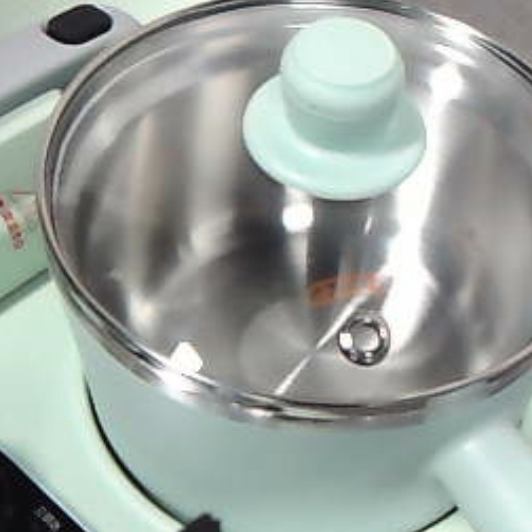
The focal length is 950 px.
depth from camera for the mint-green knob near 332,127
about 24.0 cm
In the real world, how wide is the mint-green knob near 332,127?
about 4.2 cm
